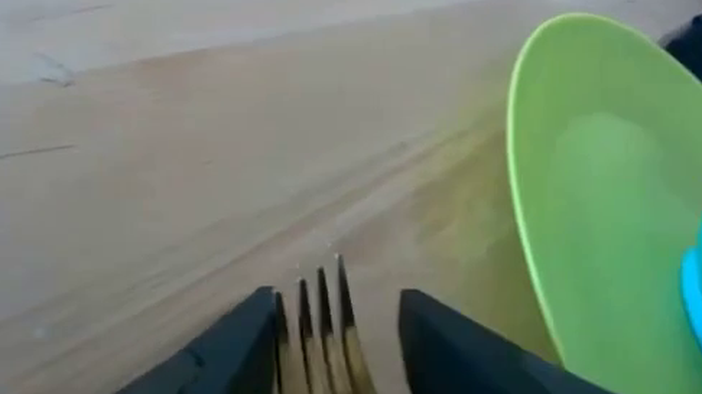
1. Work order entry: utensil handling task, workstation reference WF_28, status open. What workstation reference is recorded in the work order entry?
The recorded workstation reference is WF_28.
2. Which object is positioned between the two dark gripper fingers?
A metal fork
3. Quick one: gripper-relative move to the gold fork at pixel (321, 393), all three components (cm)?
Left by 0.6 centimeters, down by 1.0 centimeters, back by 1.5 centimeters
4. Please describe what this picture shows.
The picture shows a fork between two dark gripper fingers above a pale wooden surface, with a bright green, curved dish-like object holding something blue at the right.
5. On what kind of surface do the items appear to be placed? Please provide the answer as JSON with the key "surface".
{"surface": "light-coloured wood"}
